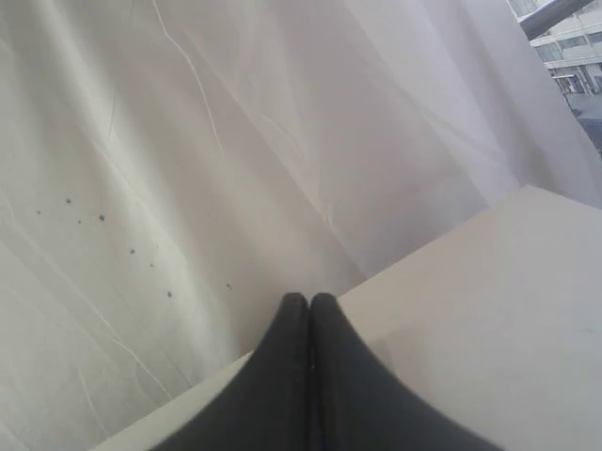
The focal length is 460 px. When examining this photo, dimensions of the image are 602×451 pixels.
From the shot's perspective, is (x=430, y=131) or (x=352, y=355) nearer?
(x=352, y=355)

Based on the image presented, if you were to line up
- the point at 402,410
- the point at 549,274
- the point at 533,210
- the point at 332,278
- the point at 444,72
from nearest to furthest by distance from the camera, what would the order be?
the point at 402,410, the point at 549,274, the point at 533,210, the point at 444,72, the point at 332,278

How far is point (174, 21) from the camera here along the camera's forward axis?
759mm

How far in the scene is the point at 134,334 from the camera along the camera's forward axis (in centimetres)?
89.3

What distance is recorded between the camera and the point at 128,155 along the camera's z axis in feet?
2.669

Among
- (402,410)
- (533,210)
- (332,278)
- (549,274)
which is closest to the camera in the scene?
(402,410)

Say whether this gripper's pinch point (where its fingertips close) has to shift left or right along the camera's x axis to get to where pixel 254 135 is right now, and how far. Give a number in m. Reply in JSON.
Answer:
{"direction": "left", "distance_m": 0.079}

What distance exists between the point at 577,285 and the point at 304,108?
0.480 meters

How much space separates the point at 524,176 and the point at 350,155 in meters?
0.292

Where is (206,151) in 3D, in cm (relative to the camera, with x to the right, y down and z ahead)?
(-16.1, -9.3, 80.3)

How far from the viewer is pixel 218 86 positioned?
0.777m

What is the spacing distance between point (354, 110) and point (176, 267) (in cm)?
42.8

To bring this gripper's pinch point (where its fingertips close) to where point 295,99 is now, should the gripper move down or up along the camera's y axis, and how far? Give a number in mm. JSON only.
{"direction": "up", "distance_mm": 212}

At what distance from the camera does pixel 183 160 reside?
80.8 cm

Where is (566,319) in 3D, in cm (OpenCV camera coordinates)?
(24.3, 10.4, 42.6)

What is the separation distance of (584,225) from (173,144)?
2.034 ft

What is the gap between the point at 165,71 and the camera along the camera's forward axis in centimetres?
77.7

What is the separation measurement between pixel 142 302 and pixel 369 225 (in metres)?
0.448

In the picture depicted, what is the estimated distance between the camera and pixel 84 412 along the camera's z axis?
0.938 m

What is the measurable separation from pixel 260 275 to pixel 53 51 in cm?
52.0

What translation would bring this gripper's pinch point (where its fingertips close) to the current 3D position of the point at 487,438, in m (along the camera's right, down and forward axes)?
(0.146, 0.149, 0.247)

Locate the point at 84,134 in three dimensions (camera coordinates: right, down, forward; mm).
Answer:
(-374, -123, 811)

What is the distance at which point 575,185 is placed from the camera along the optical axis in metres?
0.779

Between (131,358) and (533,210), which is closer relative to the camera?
(533,210)

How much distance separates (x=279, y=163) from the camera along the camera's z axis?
0.803 meters

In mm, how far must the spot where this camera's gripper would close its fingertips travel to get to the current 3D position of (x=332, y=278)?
738

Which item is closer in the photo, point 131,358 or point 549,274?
point 549,274
